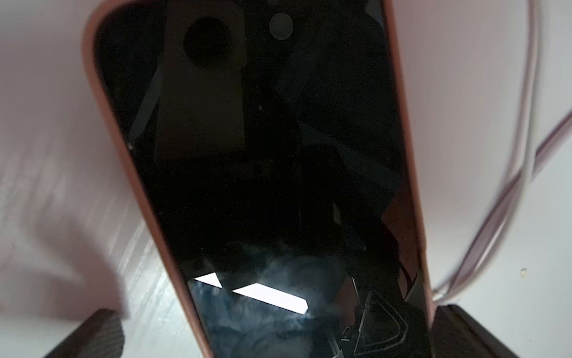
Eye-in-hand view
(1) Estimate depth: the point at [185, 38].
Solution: 0.079m
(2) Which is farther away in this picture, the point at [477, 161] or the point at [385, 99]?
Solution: the point at [477, 161]
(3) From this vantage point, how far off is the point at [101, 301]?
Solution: 0.103m
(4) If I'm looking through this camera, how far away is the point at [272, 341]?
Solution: 0.112m
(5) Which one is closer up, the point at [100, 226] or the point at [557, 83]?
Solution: the point at [100, 226]
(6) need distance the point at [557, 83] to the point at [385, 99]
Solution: 0.070m
